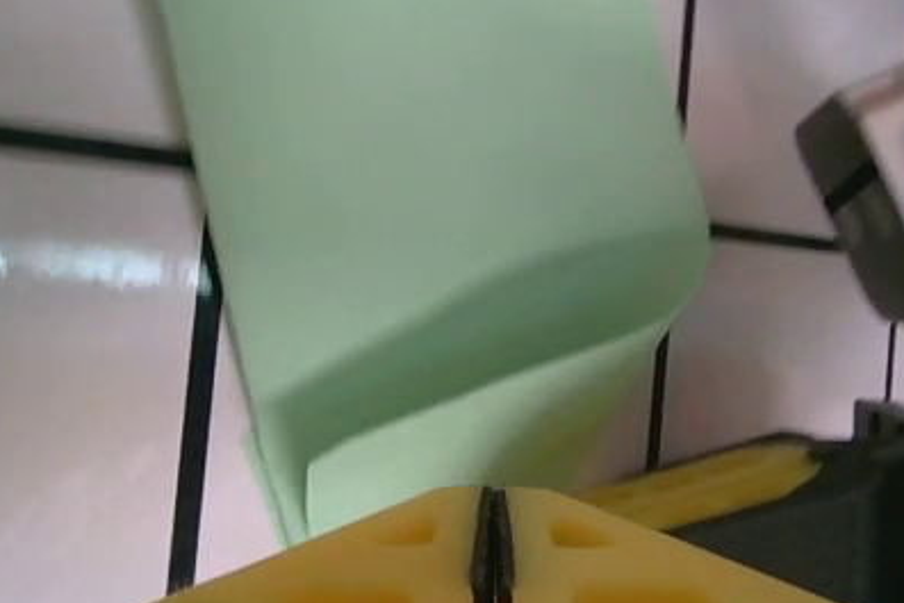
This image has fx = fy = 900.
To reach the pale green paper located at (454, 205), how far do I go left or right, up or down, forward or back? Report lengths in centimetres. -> 1 centimetre left, 0 centimetres up, 7 centimetres forward
